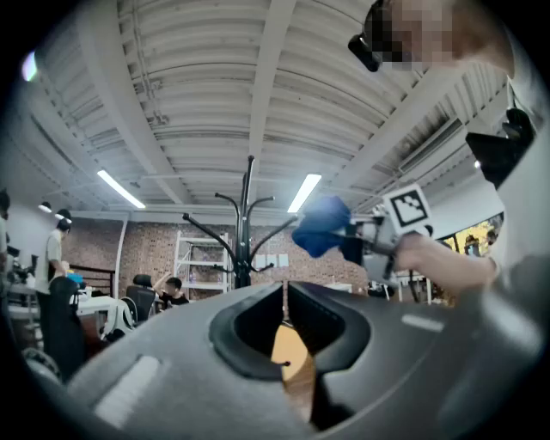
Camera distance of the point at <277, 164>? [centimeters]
193.8
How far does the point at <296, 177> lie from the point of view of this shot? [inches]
89.4
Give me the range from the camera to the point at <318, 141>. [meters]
1.539
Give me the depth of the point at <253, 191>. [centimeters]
216.9
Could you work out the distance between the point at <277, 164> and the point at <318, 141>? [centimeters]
70.8
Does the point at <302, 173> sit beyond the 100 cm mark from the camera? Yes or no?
Yes
